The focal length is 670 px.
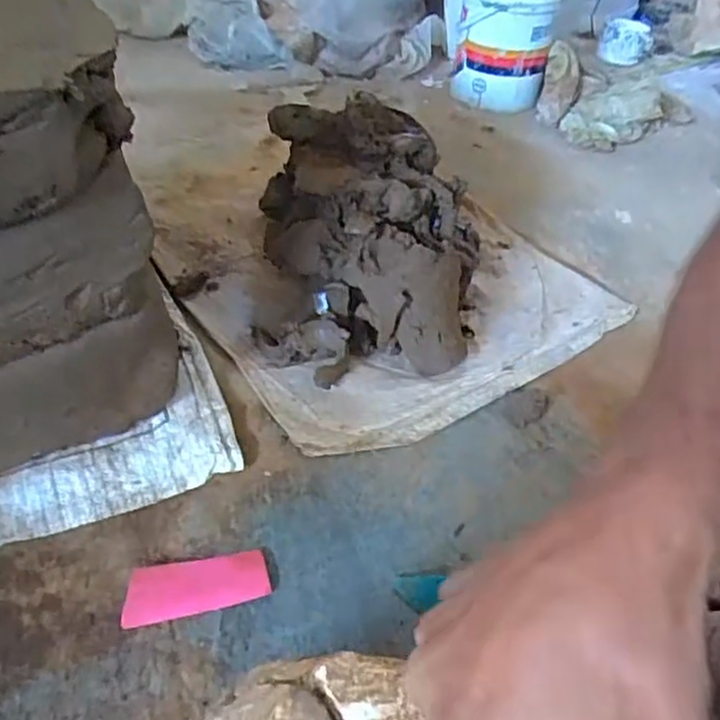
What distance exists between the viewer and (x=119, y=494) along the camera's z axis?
582 millimetres

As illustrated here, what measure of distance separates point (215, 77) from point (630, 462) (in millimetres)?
1293

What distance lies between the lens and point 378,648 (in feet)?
1.670

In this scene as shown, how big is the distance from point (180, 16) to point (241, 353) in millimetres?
1044

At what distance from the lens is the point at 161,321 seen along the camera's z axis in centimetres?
58.4

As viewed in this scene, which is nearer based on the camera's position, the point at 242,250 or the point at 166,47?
the point at 242,250

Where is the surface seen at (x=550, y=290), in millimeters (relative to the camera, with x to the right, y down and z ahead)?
(238, -87, 838)

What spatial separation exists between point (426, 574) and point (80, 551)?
0.282m

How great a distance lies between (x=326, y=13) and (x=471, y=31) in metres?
0.268

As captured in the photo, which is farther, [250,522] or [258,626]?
[250,522]

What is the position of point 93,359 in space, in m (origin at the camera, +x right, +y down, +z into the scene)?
(-0.218, 0.000, 0.551)

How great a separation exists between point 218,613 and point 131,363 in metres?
0.222

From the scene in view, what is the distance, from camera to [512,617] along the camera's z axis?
0.721ft

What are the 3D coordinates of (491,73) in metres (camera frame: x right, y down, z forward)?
(0.233, -0.509, 1.196)

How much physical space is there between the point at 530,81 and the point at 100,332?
962mm

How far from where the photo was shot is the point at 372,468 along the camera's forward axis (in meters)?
0.627

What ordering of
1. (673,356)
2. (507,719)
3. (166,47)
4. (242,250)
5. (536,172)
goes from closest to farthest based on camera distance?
(507,719)
(673,356)
(242,250)
(536,172)
(166,47)

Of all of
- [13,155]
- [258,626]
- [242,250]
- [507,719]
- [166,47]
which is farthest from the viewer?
[166,47]

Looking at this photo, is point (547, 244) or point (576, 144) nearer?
point (547, 244)

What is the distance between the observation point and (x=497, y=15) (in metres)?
1.138

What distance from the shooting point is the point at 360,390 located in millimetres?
696

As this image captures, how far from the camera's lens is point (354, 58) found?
130.9 cm

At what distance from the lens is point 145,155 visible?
1.020 m
